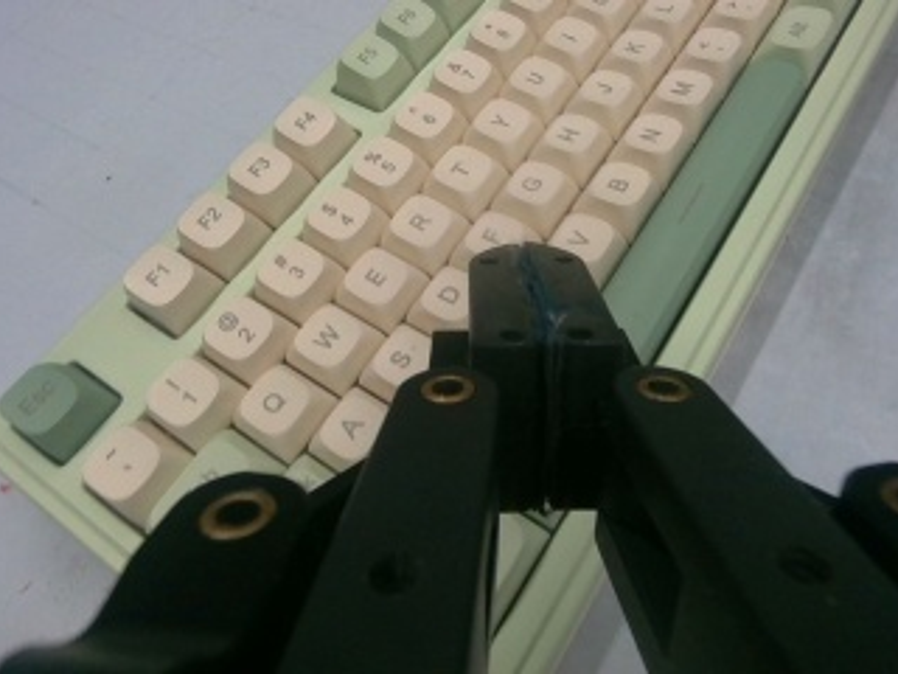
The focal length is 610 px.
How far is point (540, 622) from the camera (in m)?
0.12
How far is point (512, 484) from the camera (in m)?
0.09
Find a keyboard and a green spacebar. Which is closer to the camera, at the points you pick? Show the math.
Keyboard: at (601, 127), depth ≈ 16.3 cm
Green spacebar: at (655, 279), depth ≈ 14.1 cm
Depths: 14.1 < 16.3
Closer to the camera: green spacebar
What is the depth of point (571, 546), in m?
0.12
